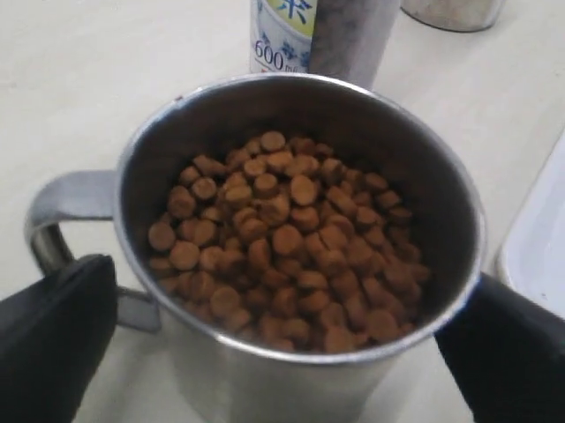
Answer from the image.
> I need to know: is point [237, 144] nearer the camera than point [528, 359] is?
nope
> Distance of point [377, 280] from the lens?
10.9 cm
> What depth would a depth sensor at the camera report for point [374, 209]?
12.7 cm
> Estimate how far from the lens point [13, 372] is.
7.9 cm
